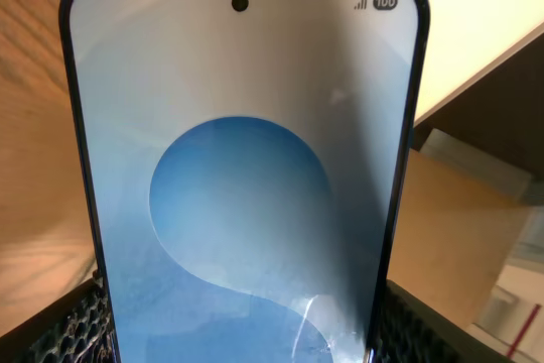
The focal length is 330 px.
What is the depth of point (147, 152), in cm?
7.8
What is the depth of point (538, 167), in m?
0.84
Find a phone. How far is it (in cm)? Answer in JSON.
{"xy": [244, 97], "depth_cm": 7.5}
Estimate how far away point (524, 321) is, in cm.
238.7
